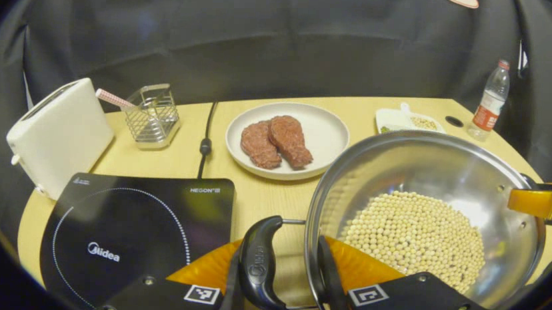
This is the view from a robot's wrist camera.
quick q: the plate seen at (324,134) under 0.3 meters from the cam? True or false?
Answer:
false
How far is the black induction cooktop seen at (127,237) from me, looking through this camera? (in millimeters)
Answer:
178 millimeters
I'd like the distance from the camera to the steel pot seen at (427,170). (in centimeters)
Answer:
22.7 centimeters
